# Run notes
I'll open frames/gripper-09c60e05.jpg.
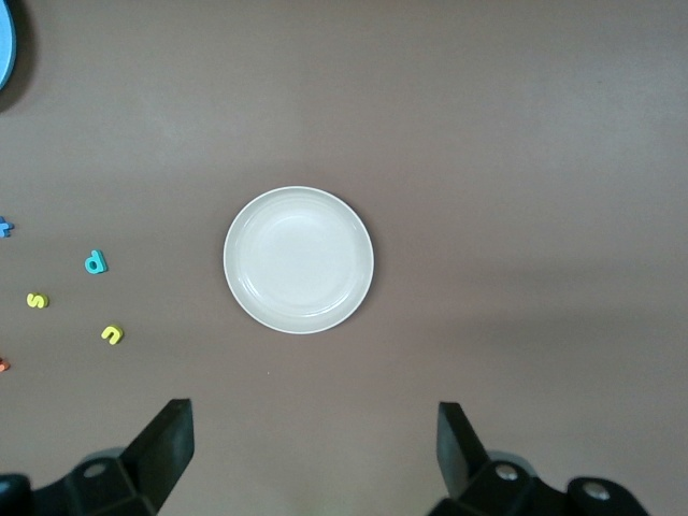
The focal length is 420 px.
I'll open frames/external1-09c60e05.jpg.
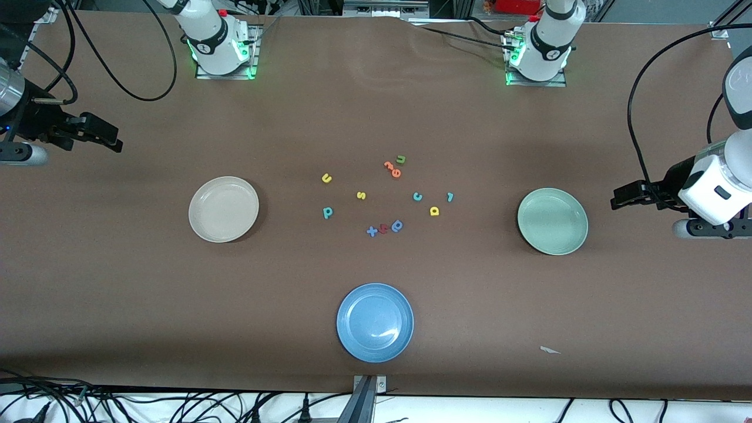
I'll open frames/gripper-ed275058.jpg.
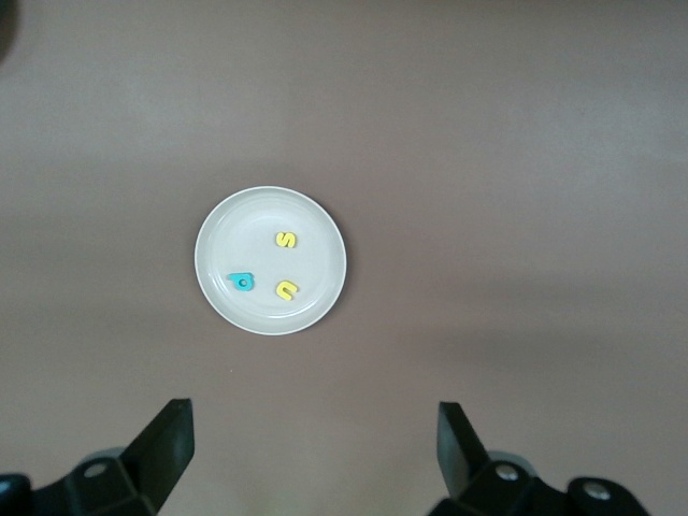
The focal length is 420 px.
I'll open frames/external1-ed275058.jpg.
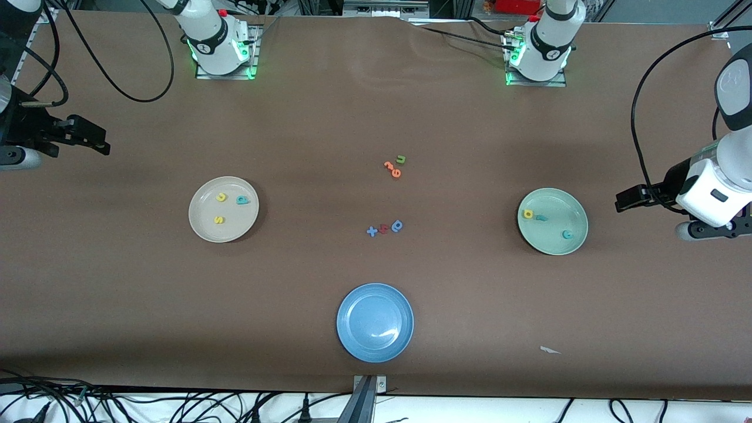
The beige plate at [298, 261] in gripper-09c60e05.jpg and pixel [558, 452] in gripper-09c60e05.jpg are 47.4cm apart.
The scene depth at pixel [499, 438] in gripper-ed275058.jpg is 60.8cm.
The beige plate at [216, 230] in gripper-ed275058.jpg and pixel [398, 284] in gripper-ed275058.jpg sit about 25.3cm from each other.
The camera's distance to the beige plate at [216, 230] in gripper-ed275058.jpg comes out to 54.7cm.
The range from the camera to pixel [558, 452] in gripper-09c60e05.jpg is 60.9cm.
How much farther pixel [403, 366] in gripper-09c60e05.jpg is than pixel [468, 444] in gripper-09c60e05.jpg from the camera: 47.7cm.
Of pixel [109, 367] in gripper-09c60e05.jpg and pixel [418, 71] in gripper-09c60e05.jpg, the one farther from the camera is pixel [109, 367] in gripper-09c60e05.jpg.
